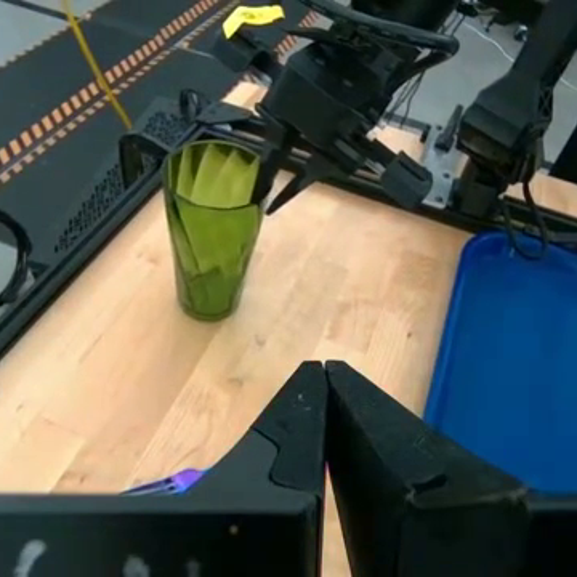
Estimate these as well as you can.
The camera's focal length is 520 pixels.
1. Compute the real length of the yellow-green cup. In cm, please. Tell me briefly.
About 16.7cm.
2. For my lab report, what is the width of the yellow-green cup in cm? Tell me briefly.
roughly 7.3cm
